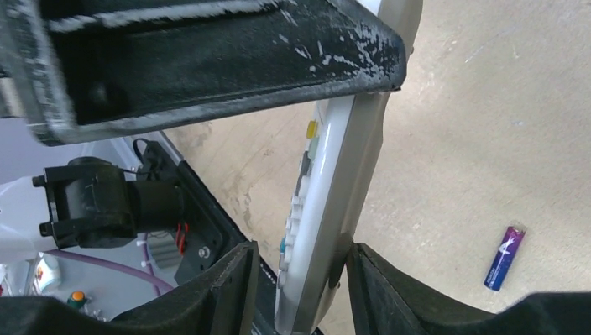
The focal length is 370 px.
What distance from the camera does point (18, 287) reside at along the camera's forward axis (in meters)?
1.010

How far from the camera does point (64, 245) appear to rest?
1.146 ft

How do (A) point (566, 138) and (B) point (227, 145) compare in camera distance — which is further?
(B) point (227, 145)

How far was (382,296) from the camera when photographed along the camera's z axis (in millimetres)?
89

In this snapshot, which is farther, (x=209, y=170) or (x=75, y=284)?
(x=75, y=284)

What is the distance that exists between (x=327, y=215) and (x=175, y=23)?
67 millimetres

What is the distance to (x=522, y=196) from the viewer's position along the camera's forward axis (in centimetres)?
22.9

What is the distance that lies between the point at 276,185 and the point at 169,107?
28.6 cm

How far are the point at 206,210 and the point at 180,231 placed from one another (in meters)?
0.051

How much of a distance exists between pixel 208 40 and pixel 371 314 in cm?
8.4

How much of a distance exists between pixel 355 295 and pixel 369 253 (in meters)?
0.023

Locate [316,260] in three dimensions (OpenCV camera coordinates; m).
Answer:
(0.007, 0.031, 0.119)

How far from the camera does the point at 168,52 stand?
0.281ft

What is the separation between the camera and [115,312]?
0.582 meters

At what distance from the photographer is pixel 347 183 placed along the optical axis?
0.362ft

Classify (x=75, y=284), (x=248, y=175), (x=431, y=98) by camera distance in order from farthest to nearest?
(x=75, y=284), (x=248, y=175), (x=431, y=98)

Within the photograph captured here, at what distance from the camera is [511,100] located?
0.766 feet

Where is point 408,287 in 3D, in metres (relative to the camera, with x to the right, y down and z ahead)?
(0.028, 0.030, 0.088)

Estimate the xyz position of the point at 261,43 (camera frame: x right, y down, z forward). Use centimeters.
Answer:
(-0.8, -2.9, 8.6)

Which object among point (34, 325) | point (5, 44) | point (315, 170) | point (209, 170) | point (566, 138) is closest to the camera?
point (34, 325)

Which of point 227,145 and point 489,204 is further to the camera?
point 227,145

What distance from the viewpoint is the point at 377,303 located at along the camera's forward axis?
95mm
